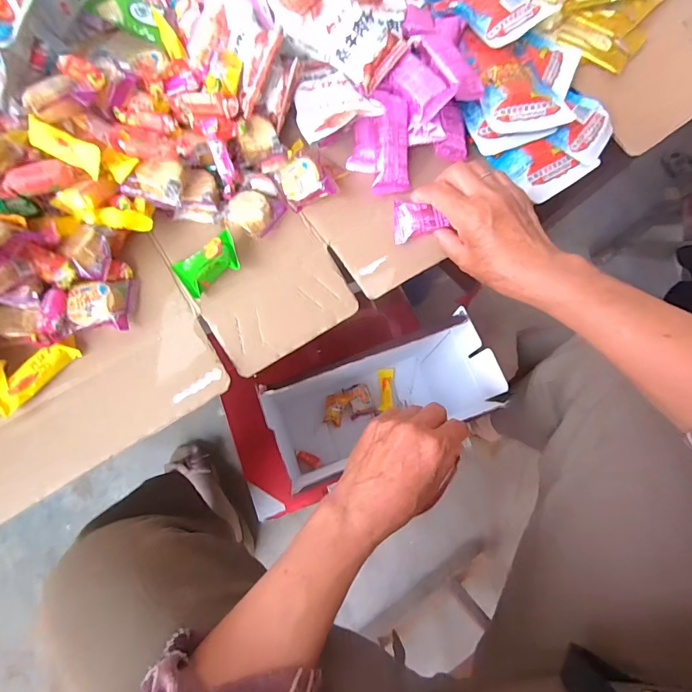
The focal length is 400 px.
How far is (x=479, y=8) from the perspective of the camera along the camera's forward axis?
1.549 ft

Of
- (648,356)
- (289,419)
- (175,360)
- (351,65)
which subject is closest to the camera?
(648,356)

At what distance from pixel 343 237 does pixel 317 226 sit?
29mm

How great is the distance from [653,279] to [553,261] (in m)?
0.838

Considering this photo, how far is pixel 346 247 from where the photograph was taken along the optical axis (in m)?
0.400

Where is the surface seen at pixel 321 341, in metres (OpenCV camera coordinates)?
(-0.045, -0.009, 0.712)

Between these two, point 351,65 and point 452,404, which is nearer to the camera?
point 351,65

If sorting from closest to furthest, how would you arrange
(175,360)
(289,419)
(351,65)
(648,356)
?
1. (648,356)
2. (175,360)
3. (351,65)
4. (289,419)

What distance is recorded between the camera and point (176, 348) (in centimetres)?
35.4

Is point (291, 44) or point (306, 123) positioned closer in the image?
point (306, 123)

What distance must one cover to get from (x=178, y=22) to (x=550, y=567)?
674 millimetres

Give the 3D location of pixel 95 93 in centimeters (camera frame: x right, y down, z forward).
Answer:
(-22.2, -22.3, 35.1)

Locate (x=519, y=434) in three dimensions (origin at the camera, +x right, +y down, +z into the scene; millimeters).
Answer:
(249, 127, 571)

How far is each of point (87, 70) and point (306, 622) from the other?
1.556 feet

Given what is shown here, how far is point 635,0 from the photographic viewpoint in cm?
51.7

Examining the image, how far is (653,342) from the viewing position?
0.284 m

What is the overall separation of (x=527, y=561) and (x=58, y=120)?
60.6 cm

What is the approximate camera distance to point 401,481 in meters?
0.309

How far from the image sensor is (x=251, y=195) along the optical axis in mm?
380

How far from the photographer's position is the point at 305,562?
281 mm

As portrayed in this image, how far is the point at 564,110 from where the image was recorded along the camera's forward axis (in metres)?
0.434

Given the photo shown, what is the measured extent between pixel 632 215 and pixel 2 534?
150.4cm

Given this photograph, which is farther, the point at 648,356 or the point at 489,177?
the point at 489,177
